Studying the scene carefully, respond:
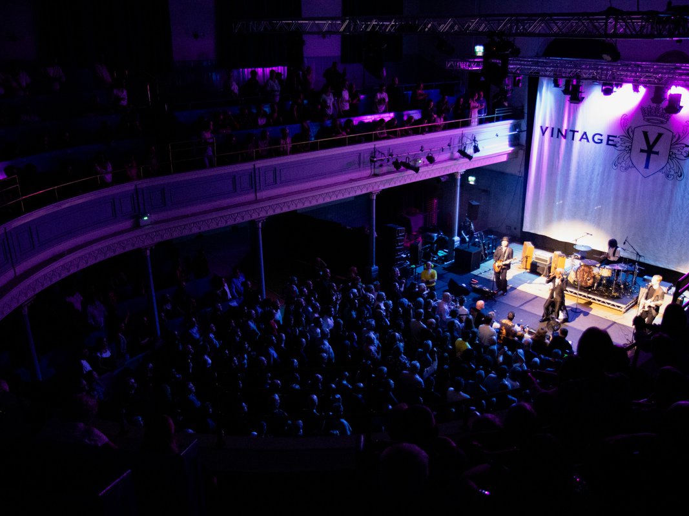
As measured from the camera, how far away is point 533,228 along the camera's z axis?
58.2 feet

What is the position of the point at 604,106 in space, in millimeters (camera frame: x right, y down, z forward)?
(7040, -4122, 15205)

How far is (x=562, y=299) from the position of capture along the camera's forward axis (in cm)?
1232

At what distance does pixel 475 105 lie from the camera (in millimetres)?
15854

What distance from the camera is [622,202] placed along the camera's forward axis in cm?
1551

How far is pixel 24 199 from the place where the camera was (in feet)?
27.4

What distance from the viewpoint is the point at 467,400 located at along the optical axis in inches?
171

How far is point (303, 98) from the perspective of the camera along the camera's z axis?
13821 millimetres

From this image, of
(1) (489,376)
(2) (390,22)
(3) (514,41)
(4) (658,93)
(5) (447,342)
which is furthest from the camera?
(3) (514,41)

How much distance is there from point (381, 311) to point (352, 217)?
869 centimetres

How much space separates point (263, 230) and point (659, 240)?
10776 millimetres

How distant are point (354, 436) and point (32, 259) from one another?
6.23 m

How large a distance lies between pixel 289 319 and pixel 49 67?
693cm

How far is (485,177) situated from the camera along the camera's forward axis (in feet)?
62.2

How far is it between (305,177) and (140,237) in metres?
3.94

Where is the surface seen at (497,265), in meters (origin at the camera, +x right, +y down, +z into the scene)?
(3.86, 0.19, 14.20)

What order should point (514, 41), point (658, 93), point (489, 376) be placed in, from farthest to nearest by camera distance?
point (514, 41)
point (658, 93)
point (489, 376)

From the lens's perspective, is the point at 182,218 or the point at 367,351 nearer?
the point at 367,351

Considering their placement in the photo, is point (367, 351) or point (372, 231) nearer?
point (367, 351)

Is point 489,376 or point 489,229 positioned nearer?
point 489,376

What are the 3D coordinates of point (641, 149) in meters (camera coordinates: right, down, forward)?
(7.87, -2.86, 14.84)

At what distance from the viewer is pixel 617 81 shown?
44.1 ft

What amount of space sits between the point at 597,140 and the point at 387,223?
6.83 meters
